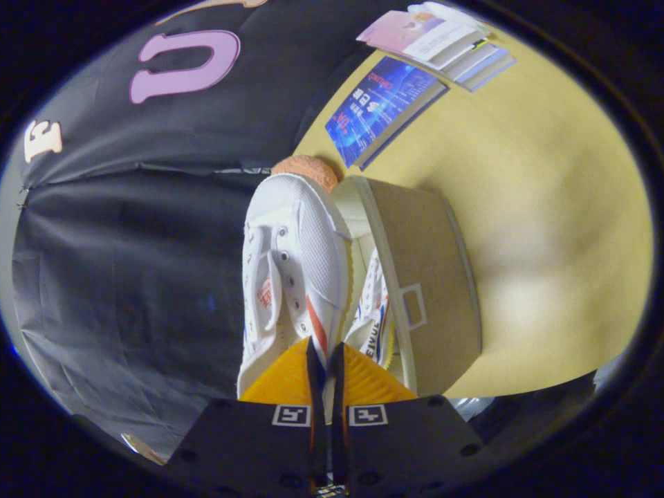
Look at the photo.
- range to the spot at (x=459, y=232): 290 mm
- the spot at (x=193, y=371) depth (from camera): 484 mm
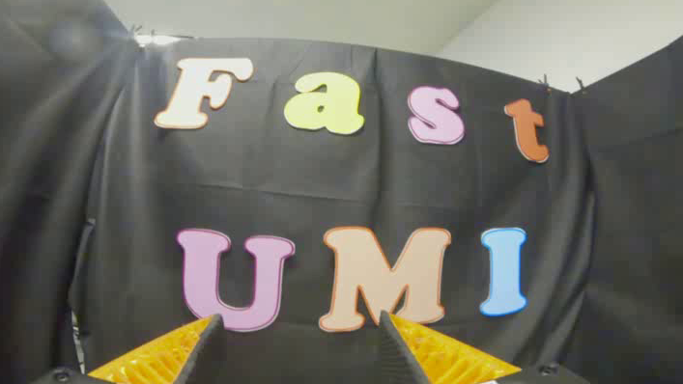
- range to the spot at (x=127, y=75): 983 mm
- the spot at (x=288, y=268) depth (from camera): 825 mm
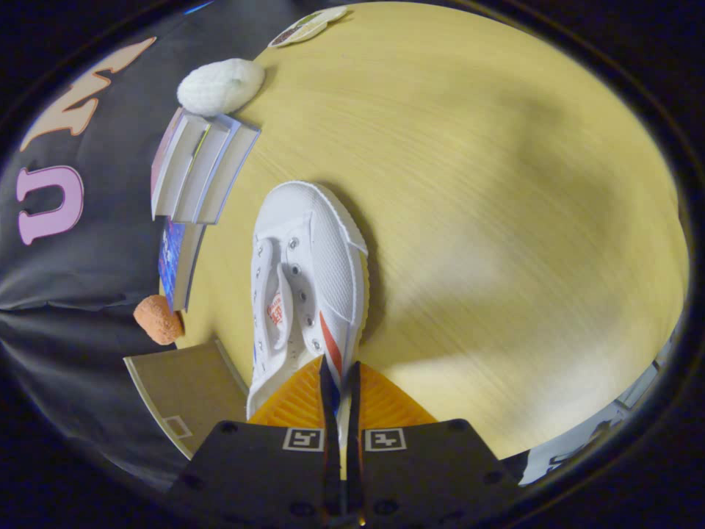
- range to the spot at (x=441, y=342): 145 mm
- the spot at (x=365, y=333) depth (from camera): 180 mm
